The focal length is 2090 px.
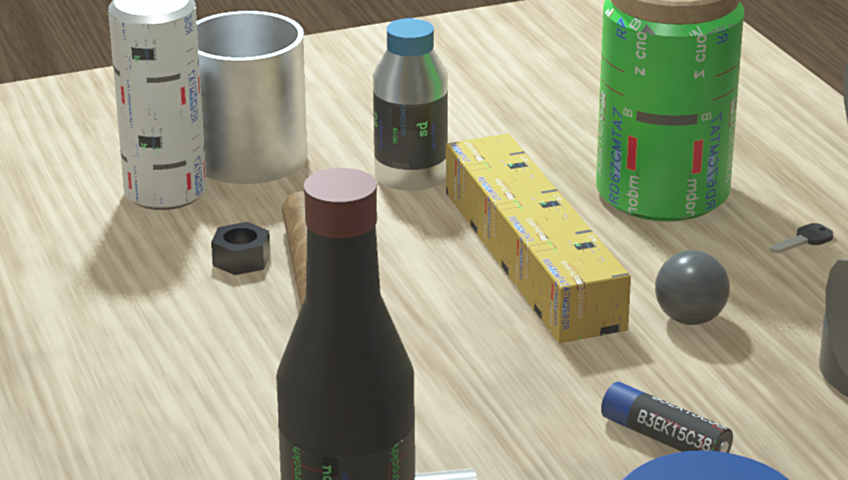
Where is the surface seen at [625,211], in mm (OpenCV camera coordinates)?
(127, -18, 1314)

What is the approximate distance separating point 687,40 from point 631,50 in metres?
0.04

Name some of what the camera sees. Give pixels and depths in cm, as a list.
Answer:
- box (538, 238): 121.6 cm
- ball (692, 287): 117.7 cm

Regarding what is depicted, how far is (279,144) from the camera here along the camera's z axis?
4.433 ft

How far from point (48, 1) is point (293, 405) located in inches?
115.46

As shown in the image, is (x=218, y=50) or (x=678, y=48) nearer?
(x=678, y=48)

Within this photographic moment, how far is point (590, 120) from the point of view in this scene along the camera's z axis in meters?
1.44

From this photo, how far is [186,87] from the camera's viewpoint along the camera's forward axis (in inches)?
50.78

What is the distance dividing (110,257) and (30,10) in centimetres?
249.2

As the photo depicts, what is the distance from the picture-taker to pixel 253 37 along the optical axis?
138.7 centimetres

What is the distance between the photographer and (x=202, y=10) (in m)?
3.68

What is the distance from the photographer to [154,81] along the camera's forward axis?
4.192 ft

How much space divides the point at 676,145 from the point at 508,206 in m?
0.11

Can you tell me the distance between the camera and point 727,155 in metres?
1.30

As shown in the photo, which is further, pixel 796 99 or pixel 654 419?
pixel 796 99

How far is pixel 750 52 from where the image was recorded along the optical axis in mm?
1534

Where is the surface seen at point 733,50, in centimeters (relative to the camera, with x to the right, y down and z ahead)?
(18.7, -11.5, 126.6)
